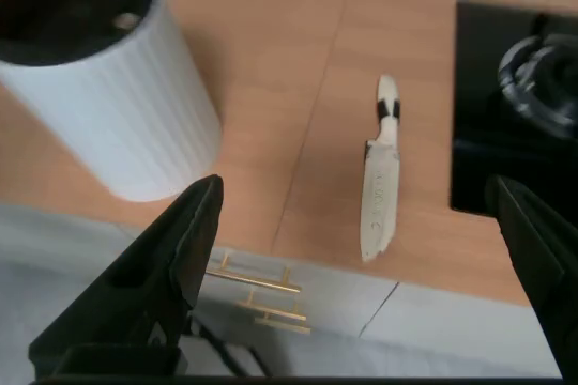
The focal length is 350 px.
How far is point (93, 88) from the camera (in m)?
0.27
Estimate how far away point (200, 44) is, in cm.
54.8
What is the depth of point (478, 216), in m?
0.42
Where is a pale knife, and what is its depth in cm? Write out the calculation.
Pixel: (379, 175)
Endpoints: (364, 167), (399, 170)
Size in pixels = √((399 - 364)² + (170 - 167)²) = 35 px
Actual size ≈ 4.4 cm
Depth = focal length · actual size / size in pixels = 350 · 4.4 / 35 = 44.0 cm
